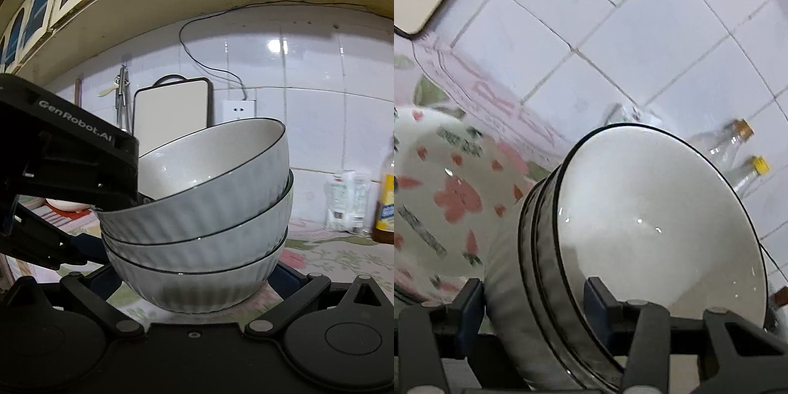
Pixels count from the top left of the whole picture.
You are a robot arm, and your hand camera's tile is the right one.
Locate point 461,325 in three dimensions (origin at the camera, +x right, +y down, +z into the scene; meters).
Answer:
(-0.038, 0.039, 0.101)

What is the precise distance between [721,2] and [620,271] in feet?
1.58

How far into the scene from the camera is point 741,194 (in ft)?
2.18

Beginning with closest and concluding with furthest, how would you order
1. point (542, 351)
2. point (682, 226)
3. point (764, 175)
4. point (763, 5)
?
point (542, 351) < point (682, 226) < point (763, 5) < point (764, 175)

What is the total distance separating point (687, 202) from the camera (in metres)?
0.20

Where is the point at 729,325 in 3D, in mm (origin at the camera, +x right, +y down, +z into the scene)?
(39, 34, 92)

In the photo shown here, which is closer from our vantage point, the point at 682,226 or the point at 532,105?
the point at 682,226

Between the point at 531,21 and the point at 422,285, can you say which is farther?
the point at 531,21

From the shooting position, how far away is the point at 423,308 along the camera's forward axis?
0.308 ft

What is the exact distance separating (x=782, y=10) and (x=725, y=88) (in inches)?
6.82

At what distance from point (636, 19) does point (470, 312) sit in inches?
20.03

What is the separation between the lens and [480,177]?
0.35 m

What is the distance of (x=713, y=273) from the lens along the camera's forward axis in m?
0.19

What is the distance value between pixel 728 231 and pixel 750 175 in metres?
0.52

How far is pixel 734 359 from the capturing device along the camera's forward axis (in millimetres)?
72

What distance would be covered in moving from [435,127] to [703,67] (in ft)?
1.41

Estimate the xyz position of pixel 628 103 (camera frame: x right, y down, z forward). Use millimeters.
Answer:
(65, -153, 596)

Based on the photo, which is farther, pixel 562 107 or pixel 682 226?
pixel 562 107

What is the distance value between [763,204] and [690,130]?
0.869 feet

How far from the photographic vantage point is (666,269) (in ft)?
0.66

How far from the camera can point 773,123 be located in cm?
62.3

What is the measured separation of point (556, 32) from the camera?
0.52 meters

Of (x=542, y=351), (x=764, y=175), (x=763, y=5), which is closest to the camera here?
(x=542, y=351)
